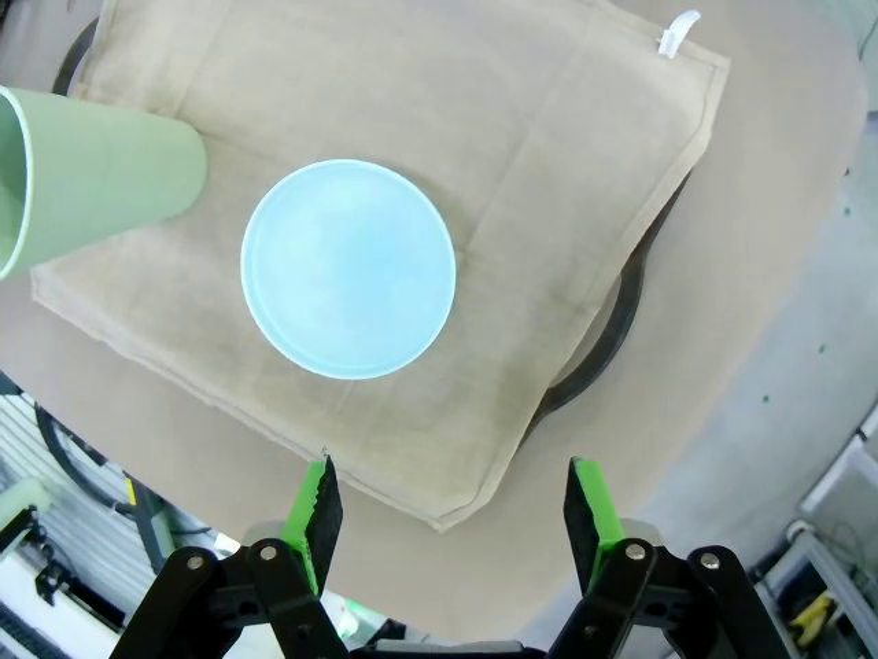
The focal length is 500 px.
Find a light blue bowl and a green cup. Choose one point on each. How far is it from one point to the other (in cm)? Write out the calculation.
Light blue bowl: at (349, 253), depth ≈ 25.2 cm
Green cup: at (92, 172), depth ≈ 16.8 cm
Offset across the image ≈ 10.6 cm
Depth offset = 25.2 − 16.8 = 8.4 cm
Straight-line distance = √(offset across the image² + depth offset²) = √(10.6² + 8.4²) = 13.5 cm
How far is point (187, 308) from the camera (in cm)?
30.2
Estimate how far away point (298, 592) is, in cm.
8.4
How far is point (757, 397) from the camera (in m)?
1.20
